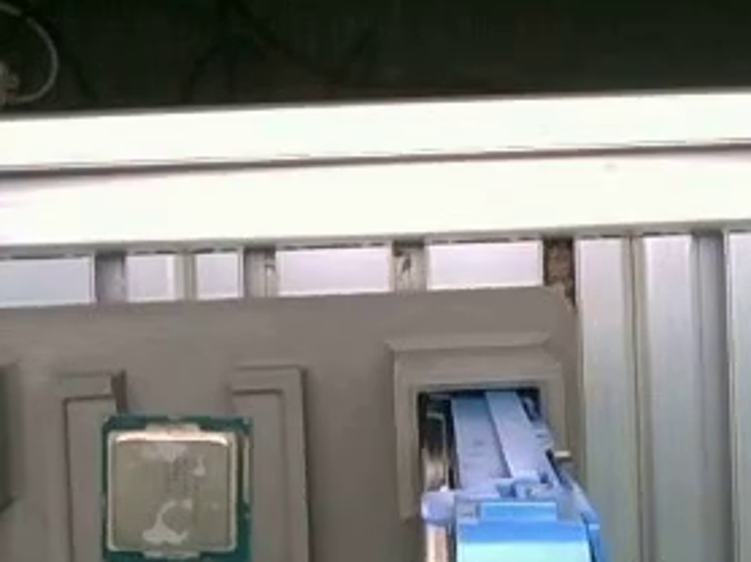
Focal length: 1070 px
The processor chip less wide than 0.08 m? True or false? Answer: True.
